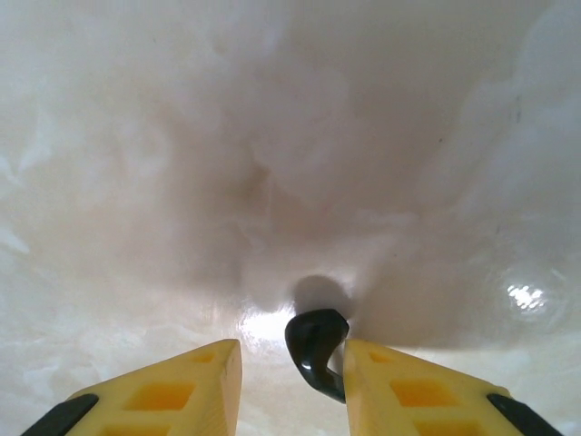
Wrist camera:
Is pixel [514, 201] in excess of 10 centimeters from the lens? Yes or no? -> no
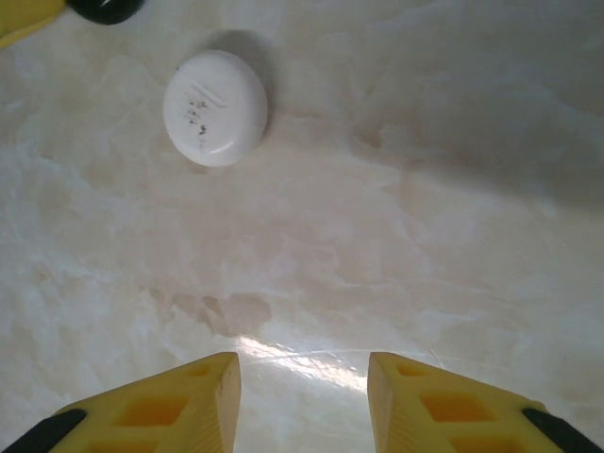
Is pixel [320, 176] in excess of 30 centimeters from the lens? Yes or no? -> no
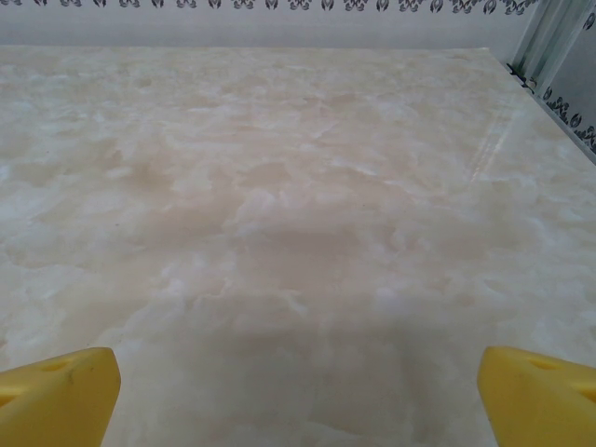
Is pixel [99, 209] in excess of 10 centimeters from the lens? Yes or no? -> yes
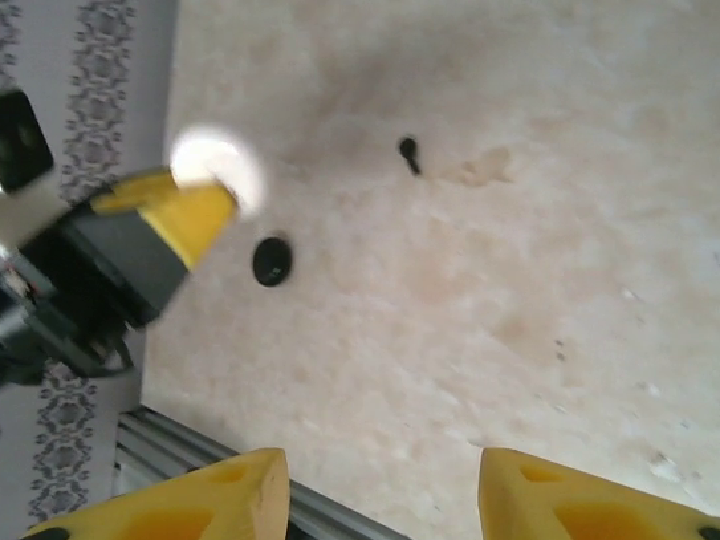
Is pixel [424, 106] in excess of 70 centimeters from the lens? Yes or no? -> no
